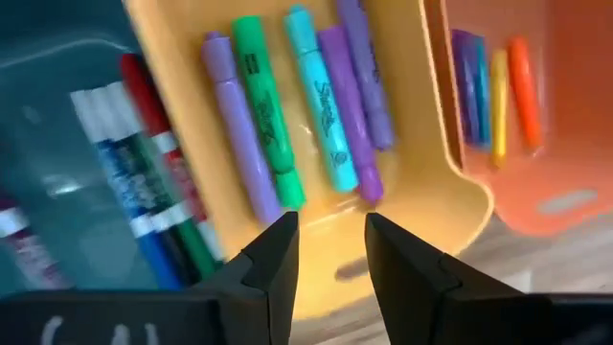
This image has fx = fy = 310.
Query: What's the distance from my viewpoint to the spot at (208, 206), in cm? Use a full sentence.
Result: The z-distance from the camera to the spot at (208, 206) is 14.6 cm.
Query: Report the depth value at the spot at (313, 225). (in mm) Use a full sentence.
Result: The spot at (313, 225) has a depth from the camera of 226 mm.
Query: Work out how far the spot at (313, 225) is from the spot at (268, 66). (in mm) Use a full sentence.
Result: The Euclidean distance from the spot at (313, 225) to the spot at (268, 66) measures 113 mm.
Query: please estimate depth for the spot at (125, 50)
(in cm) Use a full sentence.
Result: The distance between the lens and the spot at (125, 50) is 18.3 cm.
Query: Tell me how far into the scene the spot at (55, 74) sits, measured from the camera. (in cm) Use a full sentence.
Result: The distance between the lens and the spot at (55, 74) is 18.3 cm.
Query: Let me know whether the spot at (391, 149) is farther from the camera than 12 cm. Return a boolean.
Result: True
